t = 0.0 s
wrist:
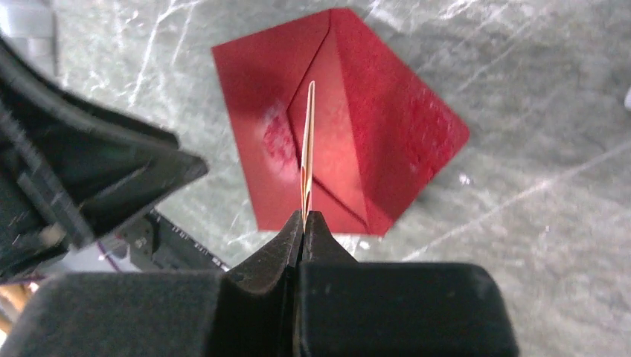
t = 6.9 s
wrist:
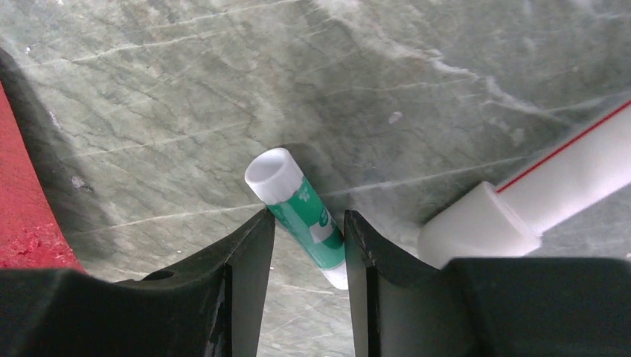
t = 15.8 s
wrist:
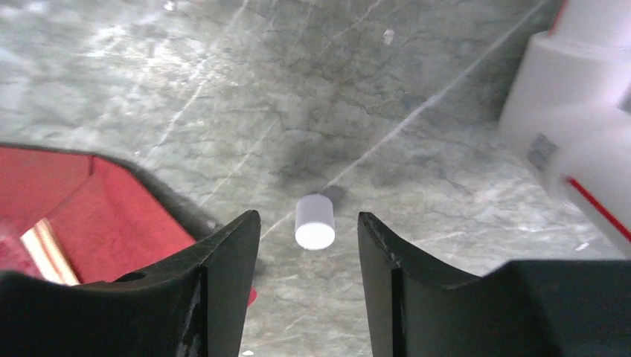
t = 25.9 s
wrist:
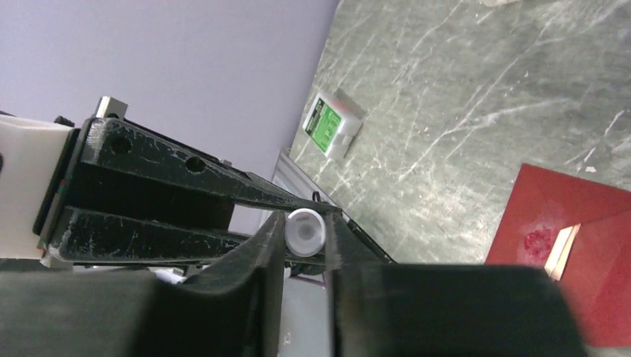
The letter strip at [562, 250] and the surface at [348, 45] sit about 478 mm from each other.
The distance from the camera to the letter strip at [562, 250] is 352 mm.
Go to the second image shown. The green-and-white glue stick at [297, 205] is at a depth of 127 mm.
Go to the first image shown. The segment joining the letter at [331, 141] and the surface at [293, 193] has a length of 63 mm.
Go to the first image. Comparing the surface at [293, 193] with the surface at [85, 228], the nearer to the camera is the surface at [85, 228].
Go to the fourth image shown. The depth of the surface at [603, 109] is 327 mm.
